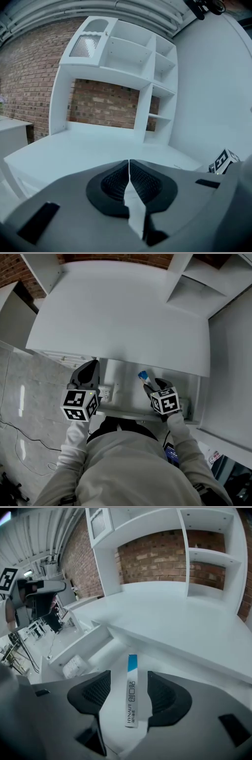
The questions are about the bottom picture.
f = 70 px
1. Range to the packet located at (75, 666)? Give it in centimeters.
Looks like 21.4 cm.
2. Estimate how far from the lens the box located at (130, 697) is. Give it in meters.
0.096 m.
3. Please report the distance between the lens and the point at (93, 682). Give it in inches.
It's 2.4 in away.
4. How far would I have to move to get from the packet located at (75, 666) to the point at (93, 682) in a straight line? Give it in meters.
About 0.215 m apart.
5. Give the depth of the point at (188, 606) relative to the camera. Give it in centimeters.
21.6 cm from the camera.
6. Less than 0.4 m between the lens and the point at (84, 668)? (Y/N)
Y
